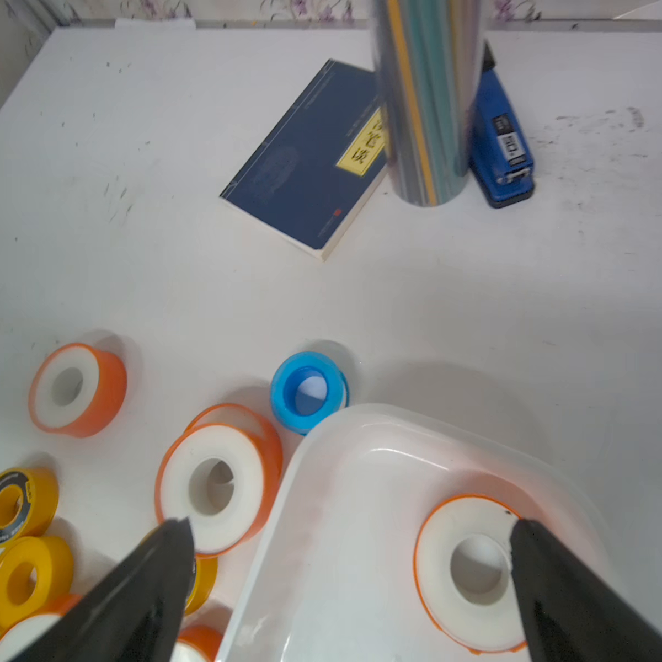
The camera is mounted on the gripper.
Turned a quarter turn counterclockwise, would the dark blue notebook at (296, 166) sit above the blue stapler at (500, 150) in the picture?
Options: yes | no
no
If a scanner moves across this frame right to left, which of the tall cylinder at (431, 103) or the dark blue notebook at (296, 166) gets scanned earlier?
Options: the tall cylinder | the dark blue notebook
the tall cylinder
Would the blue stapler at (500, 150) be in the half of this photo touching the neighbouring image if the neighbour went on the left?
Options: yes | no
no
